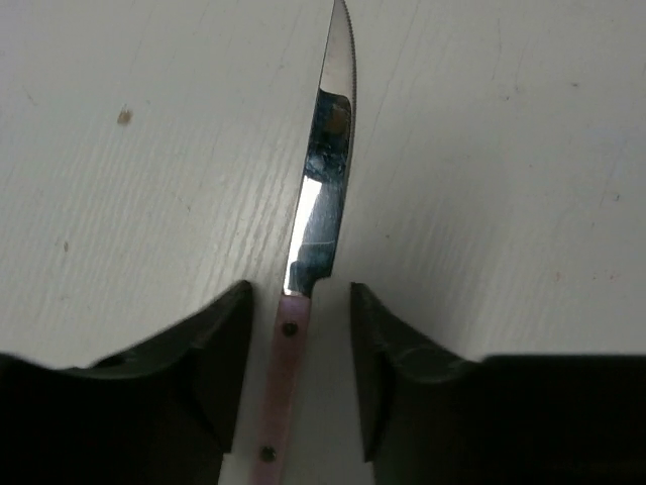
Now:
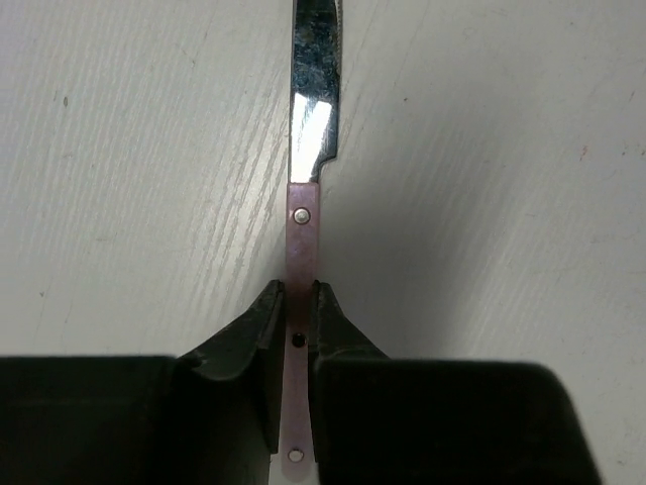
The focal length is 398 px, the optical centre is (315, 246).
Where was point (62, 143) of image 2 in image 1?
[59, 286]
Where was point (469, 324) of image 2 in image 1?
hidden
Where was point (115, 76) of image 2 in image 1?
[114, 222]
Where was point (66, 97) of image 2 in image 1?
[66, 243]
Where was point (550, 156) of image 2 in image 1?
[527, 282]
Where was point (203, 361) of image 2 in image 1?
on the gripper
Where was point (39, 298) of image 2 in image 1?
hidden
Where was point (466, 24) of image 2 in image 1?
[438, 169]
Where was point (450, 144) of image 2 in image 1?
[433, 276]
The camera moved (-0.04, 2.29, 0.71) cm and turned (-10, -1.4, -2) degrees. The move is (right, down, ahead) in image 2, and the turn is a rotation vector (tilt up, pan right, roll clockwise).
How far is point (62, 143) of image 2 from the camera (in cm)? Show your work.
Match in image 1: (59, 286)
Lens distortion: small
Without the rotation = (59, 286) rotated by (10, 1.4, 2) degrees = (73, 208)
Parallax in y = 208 - 143 = 65 px
Pixels from centre = 208 - 246 = -38 px
Depth = (focal length * move down - pixels from centre * move ahead) / parallax = (398 * 2.29 - (-38) * 0.71) / 65 = (911.42 - (-26.98)) / 65 = 938.4 / 65 = 14.4 cm
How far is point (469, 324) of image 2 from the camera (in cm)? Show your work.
Match in image 1: hidden, so can't triangulate
Estimated depth ≈ 14.9 cm
